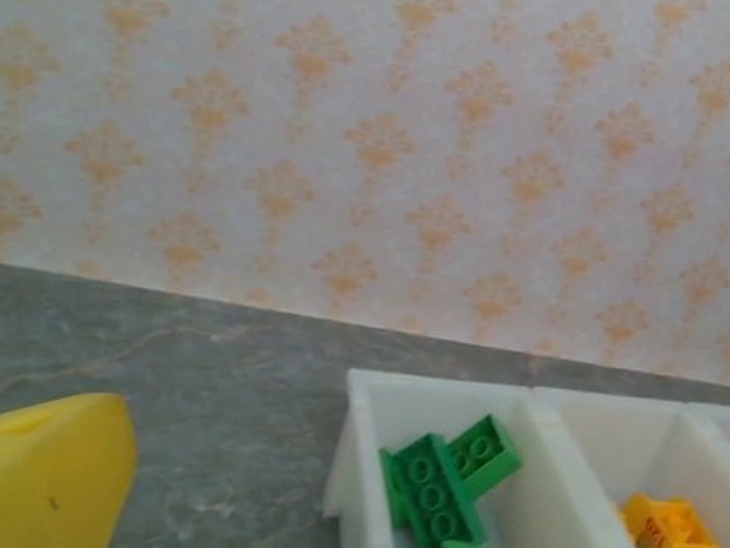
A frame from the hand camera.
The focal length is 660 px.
- In this picture, how far from the camera is the green lego @ [482, 452]?
- The scene depth at the green lego @ [482, 452] is 15 inches.
- Check whether the width of the green lego @ [482, 452] is under 2.9 inches. True or false?
- true
